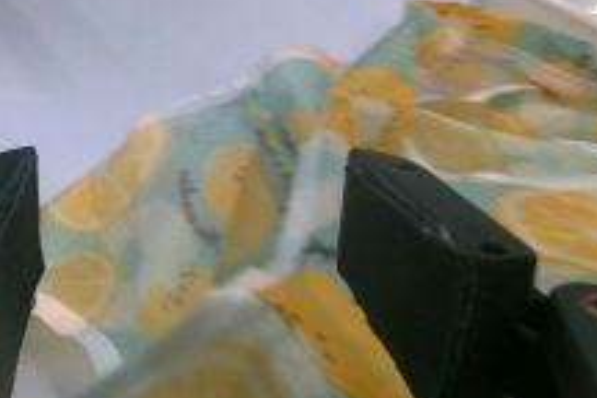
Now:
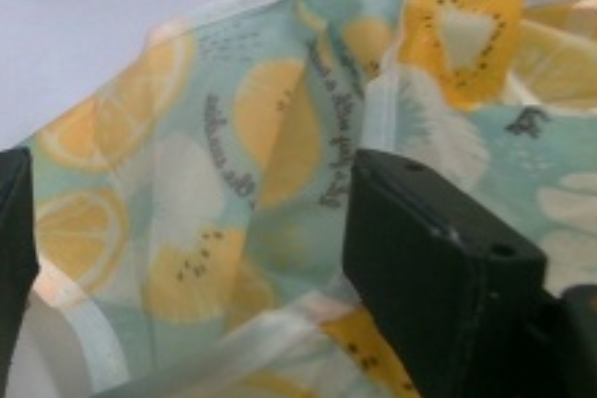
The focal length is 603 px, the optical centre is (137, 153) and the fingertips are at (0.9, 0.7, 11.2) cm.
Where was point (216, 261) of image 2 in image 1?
[192, 293]
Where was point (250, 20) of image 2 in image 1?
[212, 113]
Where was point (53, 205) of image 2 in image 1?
[59, 262]
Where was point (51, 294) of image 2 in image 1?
[61, 325]
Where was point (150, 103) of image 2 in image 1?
[135, 177]
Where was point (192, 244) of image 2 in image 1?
[173, 282]
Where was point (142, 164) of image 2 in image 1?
[130, 224]
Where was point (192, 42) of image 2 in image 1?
[167, 129]
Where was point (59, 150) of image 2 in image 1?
[63, 218]
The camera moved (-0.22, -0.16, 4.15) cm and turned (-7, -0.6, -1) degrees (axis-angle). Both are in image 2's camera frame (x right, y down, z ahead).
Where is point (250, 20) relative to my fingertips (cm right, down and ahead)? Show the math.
In image 1: (212, 113)
Lens distortion: small
Without the rotation = (212, 113) rotated by (7, 0.6, 1) degrees = (221, 39)
Parallax in x = 221 - 250 = -29 px
Pixels from centre = 221 - 137 = 84 px
Depth = (focal length * move right - pixels from centre * move ahead) / parallax = (603 * (-0.22) - 84 * 4.15) / (-29) = (-132.66 - 348.6) / (-29) = -481.26 / (-29) = 16.6 cm
Right of the camera = (x - centre x) * depth / focal length = (250 - 137) * 16.6 / 603 = 3.1 cm
Down from the camera = (y - centre y) * depth / focal length = (20 - 153) * 16.6 / 603 = -3.7 cm
From the fingertips = (right, down, depth) - fingertips = (3.1, -3.7, 16.6) - (0.9, 0.7, 11.2) = (2.2, -4.4, 5.4) cm
Would closing now pinch that exact spot? no
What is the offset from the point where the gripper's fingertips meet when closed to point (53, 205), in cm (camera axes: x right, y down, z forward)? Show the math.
In image 1: (59, 262)
Lens distortion: small, but the point shifts too little to triangulate reliably
Depth: about 16.8 cm
Right of the camera = (x - centre x) * depth / focal length = (53 - 137) * 16.8 / 603 = -2.3 cm
Down from the camera = (y - centre y) * depth / focal length = (205 - 153) * 16.8 / 603 = 1.4 cm
From the fingertips = (right, down, depth) - fingertips = (-2.3, 1.4, 16.8) - (0.9, 0.7, 11.2) = (-3.2, 0.7, 5.6) cm
Would closing now pinch that exact spot? no
